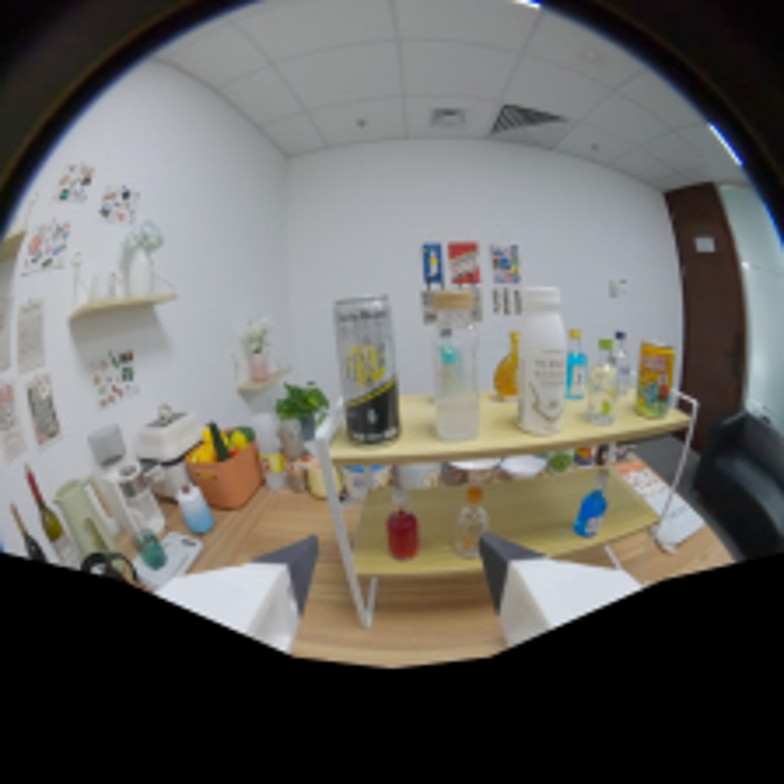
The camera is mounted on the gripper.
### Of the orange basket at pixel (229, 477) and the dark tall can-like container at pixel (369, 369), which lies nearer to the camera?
The dark tall can-like container

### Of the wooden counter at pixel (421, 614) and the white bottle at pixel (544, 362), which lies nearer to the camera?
The white bottle

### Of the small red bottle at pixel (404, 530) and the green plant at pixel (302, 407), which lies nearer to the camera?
The small red bottle

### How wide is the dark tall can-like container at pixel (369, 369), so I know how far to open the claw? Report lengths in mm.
49 millimeters

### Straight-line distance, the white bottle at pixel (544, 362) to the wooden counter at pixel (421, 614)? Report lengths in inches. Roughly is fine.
17 inches

